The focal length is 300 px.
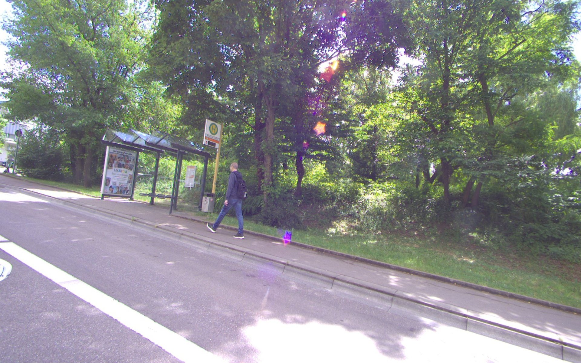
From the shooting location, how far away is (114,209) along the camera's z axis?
979 centimetres

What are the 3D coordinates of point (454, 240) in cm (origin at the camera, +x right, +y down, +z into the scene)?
(563, 170, 1034)

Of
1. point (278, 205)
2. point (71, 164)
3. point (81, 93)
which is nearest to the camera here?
point (278, 205)

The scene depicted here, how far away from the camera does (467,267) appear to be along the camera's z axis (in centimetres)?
745

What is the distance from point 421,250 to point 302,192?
706cm

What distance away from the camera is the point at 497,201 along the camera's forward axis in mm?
12067

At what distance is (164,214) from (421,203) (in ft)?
34.7

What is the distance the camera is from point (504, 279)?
21.5 ft

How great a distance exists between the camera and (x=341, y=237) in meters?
10.7

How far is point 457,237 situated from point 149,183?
18.9 meters

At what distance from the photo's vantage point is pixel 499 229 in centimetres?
1084

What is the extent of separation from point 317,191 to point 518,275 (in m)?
9.84

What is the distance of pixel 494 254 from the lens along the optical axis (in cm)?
931

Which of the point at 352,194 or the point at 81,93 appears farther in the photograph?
the point at 81,93

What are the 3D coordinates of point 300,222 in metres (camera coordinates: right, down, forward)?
(0.32, 1.22, 11.44)

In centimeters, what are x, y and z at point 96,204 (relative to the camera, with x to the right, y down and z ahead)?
(-685, 51, 1048)

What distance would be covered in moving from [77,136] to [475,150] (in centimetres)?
2378

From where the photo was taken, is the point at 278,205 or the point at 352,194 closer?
the point at 278,205

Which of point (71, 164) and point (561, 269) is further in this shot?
point (71, 164)

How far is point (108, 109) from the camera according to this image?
16.8 m

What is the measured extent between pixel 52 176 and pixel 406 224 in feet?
73.5

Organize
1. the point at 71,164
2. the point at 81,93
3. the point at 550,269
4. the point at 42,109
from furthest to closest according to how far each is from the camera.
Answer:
1. the point at 71,164
2. the point at 81,93
3. the point at 42,109
4. the point at 550,269

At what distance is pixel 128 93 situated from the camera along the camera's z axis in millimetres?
16358
